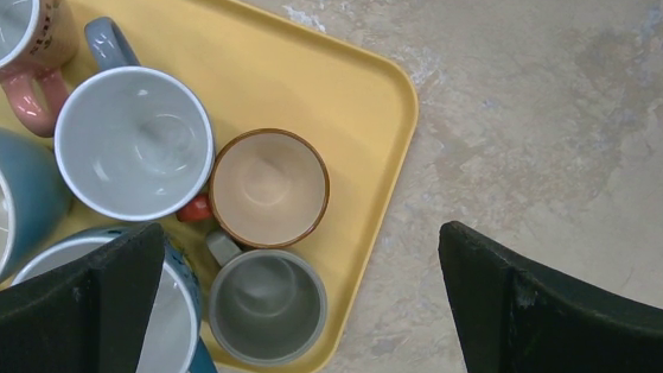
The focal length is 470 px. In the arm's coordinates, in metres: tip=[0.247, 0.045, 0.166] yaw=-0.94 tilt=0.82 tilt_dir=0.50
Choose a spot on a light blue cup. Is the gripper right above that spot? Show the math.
Light blue cup: pixel (176, 358)
Going straight down, the gripper lands at: (271, 187)
Offset right in the picture ~ -0.050 m
Offset up in the picture ~ -0.069 m
Picture right, in the arm's axes = (cos(yaw), sin(yaw)) = (cos(-0.94), sin(-0.94)) = (0.590, -0.808)
Picture up, in the arm's axes = (-sin(yaw), cos(yaw)) = (0.808, 0.590)
Move = offset right * picture right + offset up * picture up = -0.050 * (0.590, -0.808) + (-0.069) * (0.808, 0.590) = (-0.085, 0.000) m
New position = tip + move = (0.247, 0.045) + (-0.085, 0.000) = (0.162, 0.045) m
Distance to move = sqrt((-0.085)**2 + 0.000**2) = 0.085 m
Lined up (within 0.02 m)? 0.085 >= 0.02, so no
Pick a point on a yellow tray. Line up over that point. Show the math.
Yellow tray: pixel (261, 70)
Going straight down, the gripper lands at: (271, 187)
Offset right in the picture ~ -0.006 m
Offset up in the picture ~ 0.074 m
Picture right, in the arm's axes = (cos(yaw), sin(yaw)) = (cos(-0.94), sin(-0.94)) = (0.590, -0.808)
Picture up, in the arm's axes = (-sin(yaw), cos(yaw)) = (0.808, 0.590)
Move = offset right * picture right + offset up * picture up = -0.006 * (0.590, -0.808) + 0.074 * (0.808, 0.590) = (0.056, 0.049) m
New position = tip + move = (0.247, 0.045) + (0.056, 0.049) = (0.303, 0.094) m
Distance to move = sqrt(0.056**2 + 0.049**2) = 0.074 m
Lined up before the move (within 0.02 m)? 0.074 >= 0.02, so no
